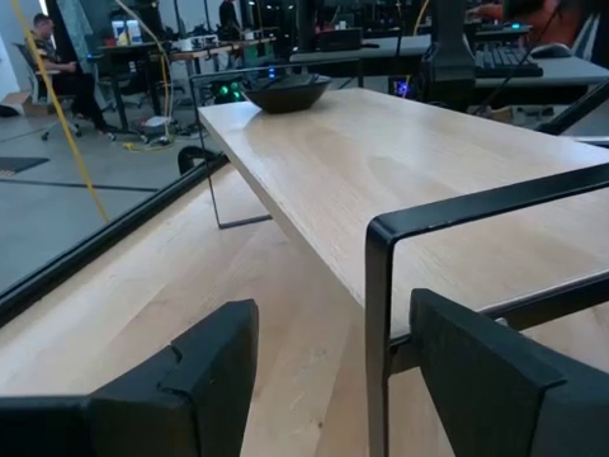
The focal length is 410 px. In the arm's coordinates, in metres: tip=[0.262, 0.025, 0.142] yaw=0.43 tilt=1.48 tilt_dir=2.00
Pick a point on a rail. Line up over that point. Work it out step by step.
Rail: at (480, 210)
Spot straight below the gripper: below the image
Offset right in the image ≈ 0.040 m
Offset up in the image ≈ 0.008 m
Image right, in the arm's axes = (cos(yaw), sin(yaw)) = (cos(0.43), sin(0.43)) = (0.909, 0.417)
Image up, in the arm's axes = (-sin(yaw), cos(yaw)) = (-0.417, 0.909)
Move = offset right * image right + offset up * image up = 0.040 * (0.909, 0.417) + 0.008 * (-0.417, 0.909) = (0.033, 0.024) m
New position = tip + move = (0.262, 0.025) + (0.033, 0.024) = (0.295, 0.049) m
Distance to move = sqrt(0.033^2 + 0.024^2) = 0.041 m
Lined up before the move (within 0.02 m)? 0.041 >= 0.02, so no
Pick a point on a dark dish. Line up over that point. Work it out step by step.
Dark dish: at (287, 92)
Spot straight below the gripper: below the image
Offset right in the image ≈ -0.015 m
Offset up in the image ≈ 0.311 m
Image right, in the arm's axes = (cos(yaw), sin(yaw)) = (cos(0.43), sin(0.43)) = (0.909, 0.417)
Image up, in the arm's axes = (-sin(yaw), cos(yaw)) = (-0.417, 0.909)
Move = offset right * image right + offset up * image up = -0.015 * (0.909, 0.417) + 0.311 * (-0.417, 0.909) = (-0.143, 0.276) m
New position = tip + move = (0.262, 0.025) + (-0.143, 0.276) = (0.119, 0.301) m
Distance to move = sqrt((-0.143)^2 + 0.276^2) = 0.311 m
Lined up before the move (within 0.02 m)? 0.311 >= 0.02, so no
